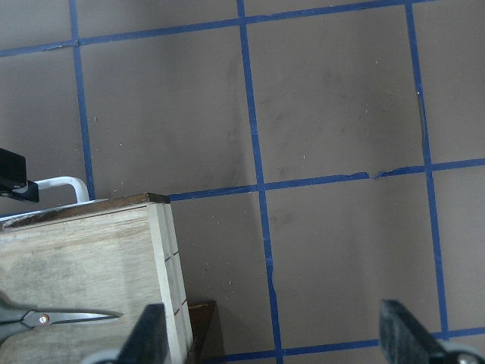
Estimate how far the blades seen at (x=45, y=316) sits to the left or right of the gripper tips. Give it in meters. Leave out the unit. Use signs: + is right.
-0.223
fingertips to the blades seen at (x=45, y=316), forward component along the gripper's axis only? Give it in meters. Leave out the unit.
0.197
